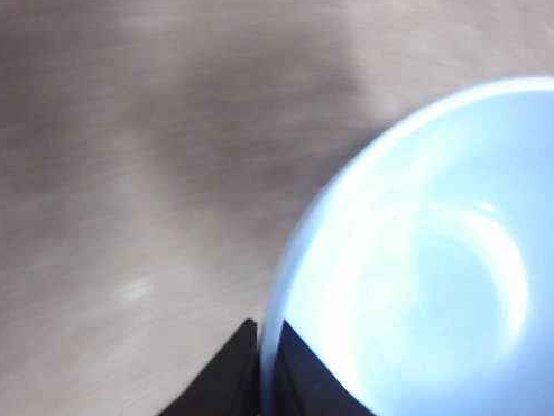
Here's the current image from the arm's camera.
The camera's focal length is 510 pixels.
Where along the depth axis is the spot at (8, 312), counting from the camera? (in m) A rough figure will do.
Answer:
It's roughly 0.23 m from the lens.
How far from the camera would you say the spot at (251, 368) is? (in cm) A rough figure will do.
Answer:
10 cm from the camera.
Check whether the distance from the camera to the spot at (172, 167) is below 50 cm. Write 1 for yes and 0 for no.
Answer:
1
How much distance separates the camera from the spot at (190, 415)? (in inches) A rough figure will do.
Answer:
Approximately 3 in.
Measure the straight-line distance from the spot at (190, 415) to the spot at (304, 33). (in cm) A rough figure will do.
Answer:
About 26 cm, straight-line.
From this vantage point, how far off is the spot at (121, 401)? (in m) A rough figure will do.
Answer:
0.24 m from the camera.
